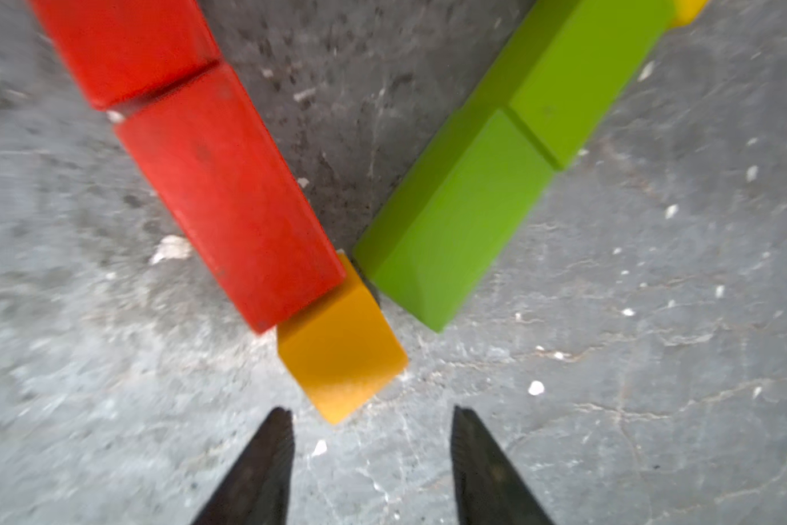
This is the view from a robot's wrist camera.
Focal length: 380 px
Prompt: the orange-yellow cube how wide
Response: 29 millimetres

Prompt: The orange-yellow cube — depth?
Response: 107 millimetres

